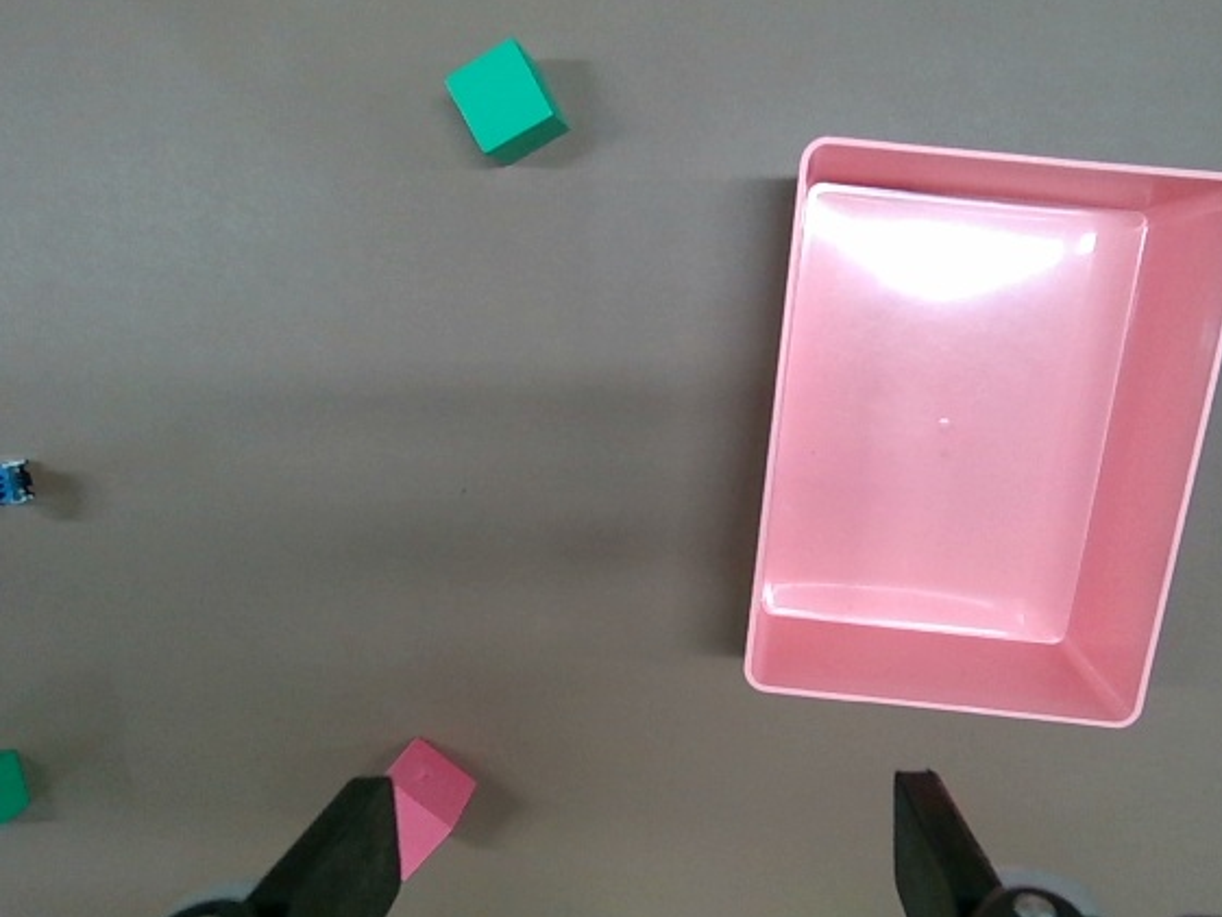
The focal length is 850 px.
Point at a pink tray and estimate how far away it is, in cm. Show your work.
Location: (1009, 321)
Edge pixels: (776, 408), (1196, 454)
Size in pixels = √((1196 − 776)² + (454 − 408)²) = 423 px
Physical size ≈ 25.5 cm
Depth = focal length × physical size ÷ size in pixels = 850 × 25.5 ÷ 423 = 51.2 cm
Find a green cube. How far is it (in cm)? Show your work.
Location: (506, 103)
Edge pixels: (469, 124), (543, 82)
Size in pixels = √((543 − 469)² + (124 − 82)²) = 85 px
Physical size ≈ 5.1 cm
Depth = focal length × physical size ÷ size in pixels = 850 × 5.1 ÷ 85 = 51.0 cm
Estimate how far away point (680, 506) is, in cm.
59.8
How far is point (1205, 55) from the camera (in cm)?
51.0
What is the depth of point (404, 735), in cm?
65.4
